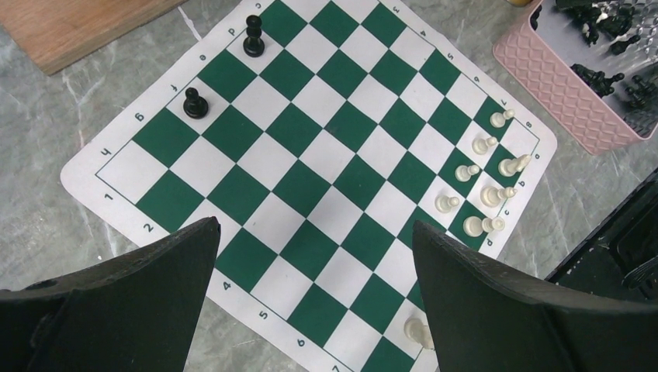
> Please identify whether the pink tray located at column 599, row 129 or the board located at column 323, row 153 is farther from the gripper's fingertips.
The pink tray.
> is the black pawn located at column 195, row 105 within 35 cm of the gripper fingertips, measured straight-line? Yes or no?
Yes.
